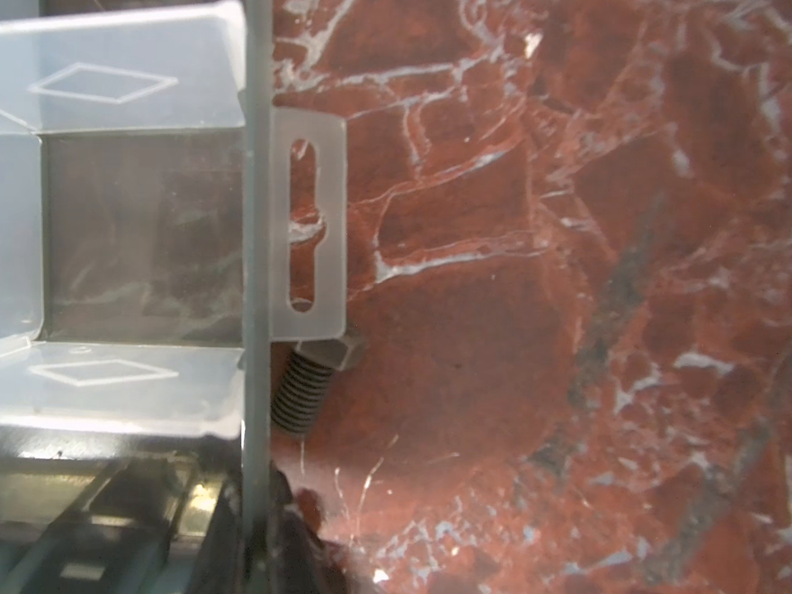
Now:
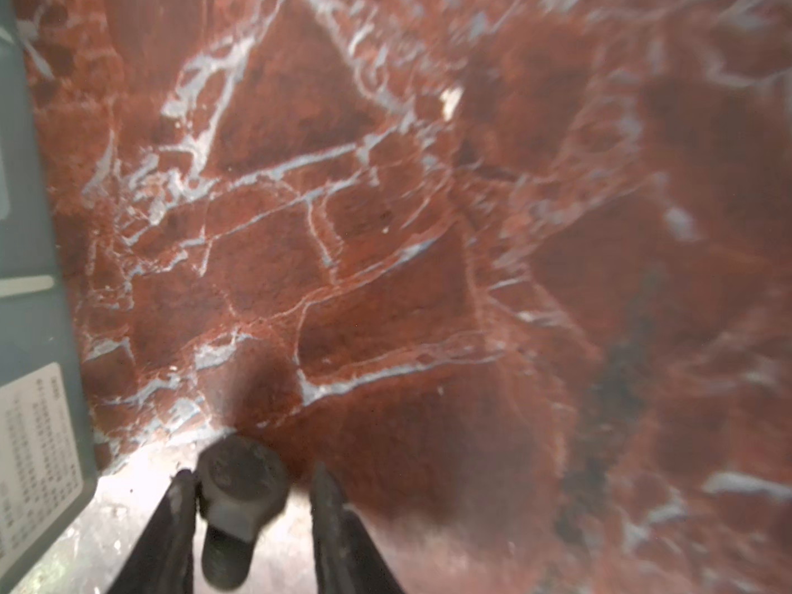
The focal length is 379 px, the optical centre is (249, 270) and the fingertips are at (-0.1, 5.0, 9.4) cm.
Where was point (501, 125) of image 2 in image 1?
[567, 69]
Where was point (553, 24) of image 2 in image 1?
out of view
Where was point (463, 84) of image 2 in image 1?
[543, 32]
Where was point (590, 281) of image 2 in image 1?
[615, 199]
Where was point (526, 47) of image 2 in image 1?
[593, 12]
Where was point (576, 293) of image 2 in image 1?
[604, 207]
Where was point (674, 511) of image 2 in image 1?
[652, 381]
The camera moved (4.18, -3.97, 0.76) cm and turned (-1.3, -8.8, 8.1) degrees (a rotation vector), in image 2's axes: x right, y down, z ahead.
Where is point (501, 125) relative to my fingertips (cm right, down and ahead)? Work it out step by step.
Same point in image 1: (567, 69)
Lens distortion: small
Without the rotation = (567, 69) rotated by (1.3, 8.8, -8.1) degrees = (647, -30)
Parallax in y = -30 - 125 = -155 px
Pixels from centre = -30 - 270 = -300 px
Depth = (focal length * move down - pixels from centre * move ahead) / parallax = (379 * (-3.97) - (-300) * 0.76) / (-155) = (-1504.63 - (-228)) / (-155) = -1276.63 / (-155) = 8.2 cm
Right of the camera = (x - centre x) * depth / focal length = (501 - 249) * 8.2 / 379 = 5.5 cm
Down from the camera = (y - centre y) * depth / focal length = (125 - 270) * 8.2 / 379 = -3.1 cm
From the fingertips = (right, down, depth) - fingertips = (5.5, -3.1, 8.2) - (-0.1, 5.0, 9.4) = (5.6, -8.1, -1.2) cm
Is that point where the fingertips would close? no
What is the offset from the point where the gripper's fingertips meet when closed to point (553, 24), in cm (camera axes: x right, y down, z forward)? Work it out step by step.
Same point in image 1: out of view, so can't triangulate
Depth by eye ~ 8.2 cm
Right of the camera ~ 6.6 cm
Down from the camera ~ -5.0 cm
From the fingertips = (right, down, depth) - fingertips = (6.6, -5.0, 8.2) - (-0.1, 5.0, 9.4) = (6.7, -10.0, -1.2) cm
Is that point where the fingertips would close? no
